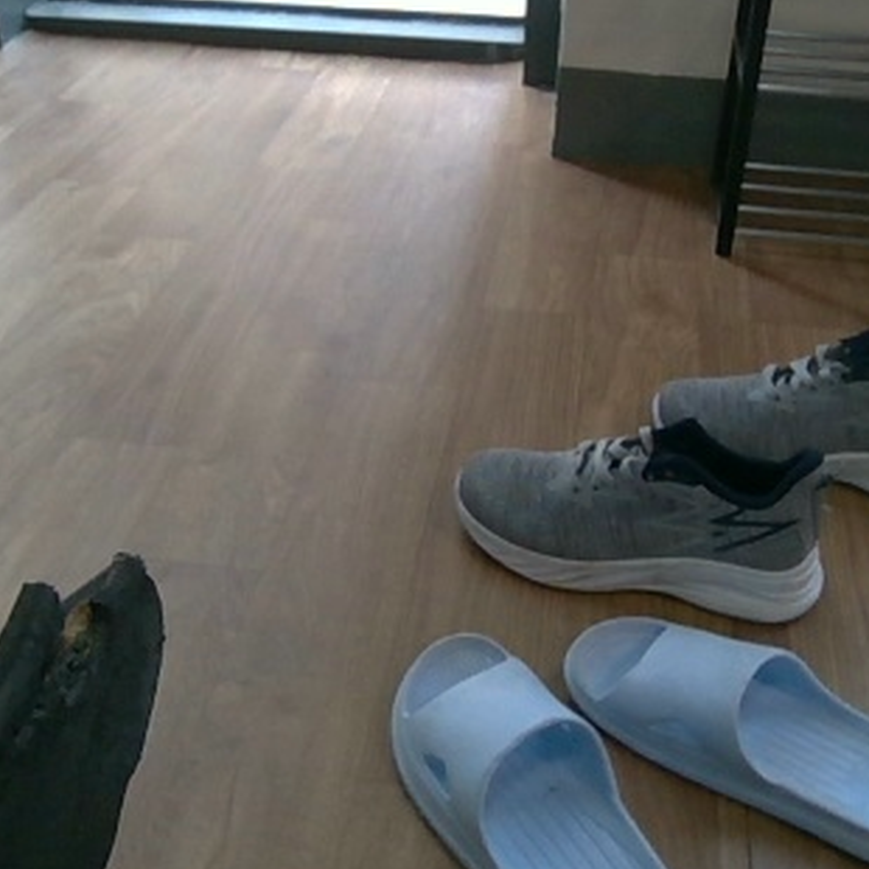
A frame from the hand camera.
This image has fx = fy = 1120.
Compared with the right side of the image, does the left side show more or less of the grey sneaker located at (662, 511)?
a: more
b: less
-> b
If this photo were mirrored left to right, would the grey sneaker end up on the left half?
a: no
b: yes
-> b
